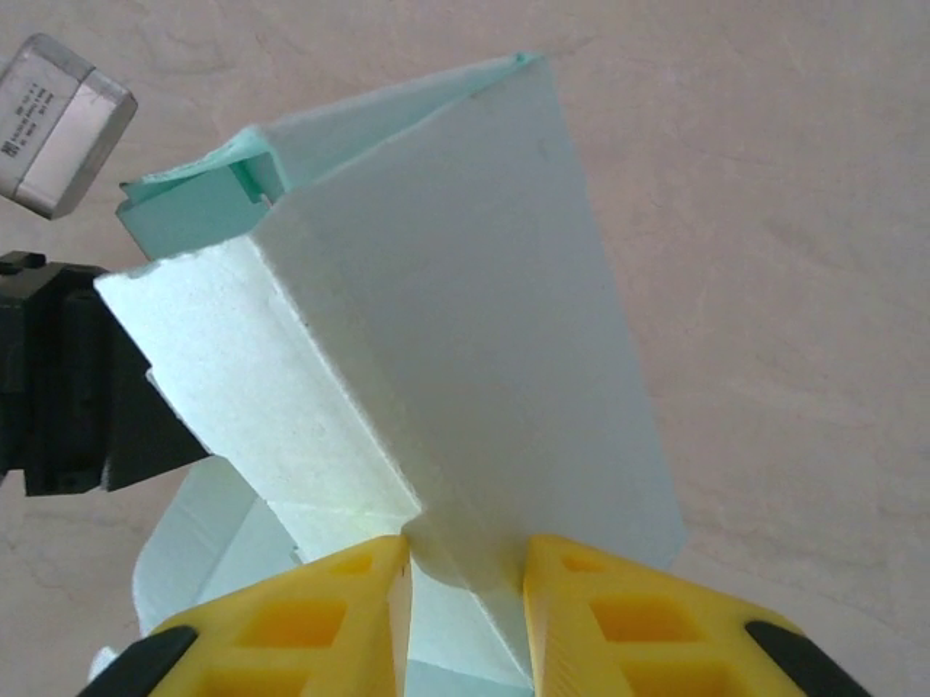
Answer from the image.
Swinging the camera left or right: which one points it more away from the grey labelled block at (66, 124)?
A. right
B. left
A.
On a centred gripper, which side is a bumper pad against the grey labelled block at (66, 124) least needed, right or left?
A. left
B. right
B.
